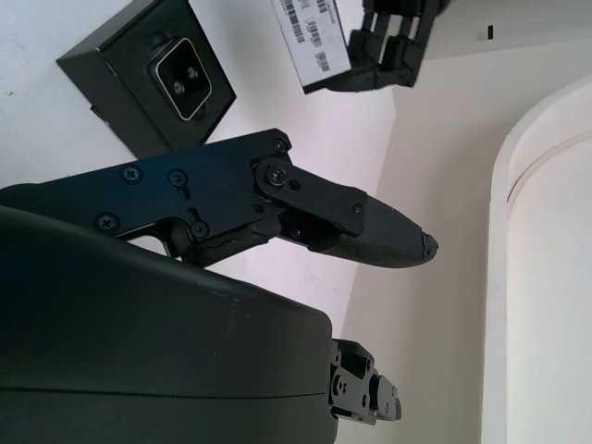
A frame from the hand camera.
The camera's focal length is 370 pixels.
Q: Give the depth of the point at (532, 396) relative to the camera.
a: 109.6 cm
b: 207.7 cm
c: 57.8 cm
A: c
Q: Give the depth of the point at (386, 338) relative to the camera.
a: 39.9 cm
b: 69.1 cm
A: b
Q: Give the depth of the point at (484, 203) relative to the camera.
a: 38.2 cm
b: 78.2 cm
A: b
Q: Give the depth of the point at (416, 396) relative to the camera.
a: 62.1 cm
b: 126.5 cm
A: a
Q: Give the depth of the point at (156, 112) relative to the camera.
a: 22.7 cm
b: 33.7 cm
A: a
